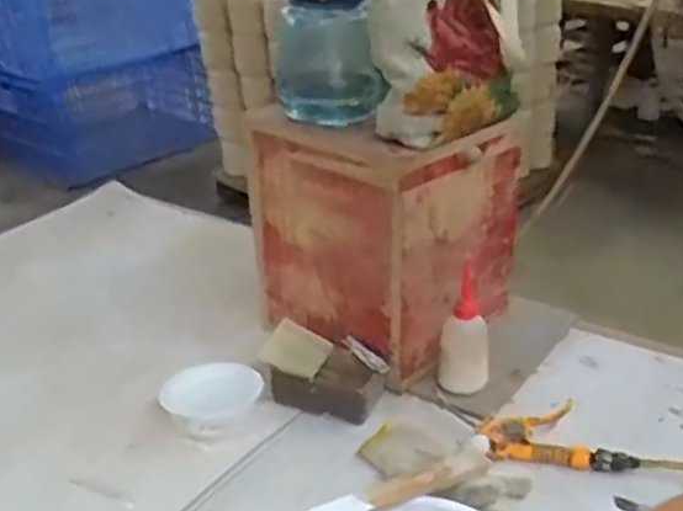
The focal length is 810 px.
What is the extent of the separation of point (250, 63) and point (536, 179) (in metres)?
1.052

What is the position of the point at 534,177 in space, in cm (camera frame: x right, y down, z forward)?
(69.2, -28.0, 287.9)

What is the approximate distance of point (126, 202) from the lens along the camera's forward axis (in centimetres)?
152.8

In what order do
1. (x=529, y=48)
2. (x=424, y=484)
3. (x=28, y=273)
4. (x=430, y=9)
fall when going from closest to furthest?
(x=424, y=484) < (x=430, y=9) < (x=28, y=273) < (x=529, y=48)

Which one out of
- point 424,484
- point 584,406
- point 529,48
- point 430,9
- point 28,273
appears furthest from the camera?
point 529,48

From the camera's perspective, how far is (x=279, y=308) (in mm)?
1120

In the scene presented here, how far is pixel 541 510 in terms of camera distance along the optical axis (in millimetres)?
834

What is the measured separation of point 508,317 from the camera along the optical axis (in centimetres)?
110.9

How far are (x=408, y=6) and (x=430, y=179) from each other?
0.192 metres

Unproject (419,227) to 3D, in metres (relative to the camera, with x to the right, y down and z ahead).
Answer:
(0.091, -0.032, 0.931)

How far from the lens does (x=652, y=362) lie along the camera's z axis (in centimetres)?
106.5

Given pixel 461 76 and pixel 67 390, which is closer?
pixel 461 76

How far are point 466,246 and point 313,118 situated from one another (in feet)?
0.832

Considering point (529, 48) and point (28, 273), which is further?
point (529, 48)

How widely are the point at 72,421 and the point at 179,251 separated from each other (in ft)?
1.548

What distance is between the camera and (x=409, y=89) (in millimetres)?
881

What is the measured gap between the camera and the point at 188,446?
3.062 feet

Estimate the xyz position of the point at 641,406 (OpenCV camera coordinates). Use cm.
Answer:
(37.6, 18.9, 96.7)

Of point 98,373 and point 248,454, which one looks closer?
point 248,454

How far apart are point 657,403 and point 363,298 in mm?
396

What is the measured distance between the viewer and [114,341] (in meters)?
1.220

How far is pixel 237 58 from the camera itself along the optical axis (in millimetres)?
2885

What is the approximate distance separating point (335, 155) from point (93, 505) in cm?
45.6
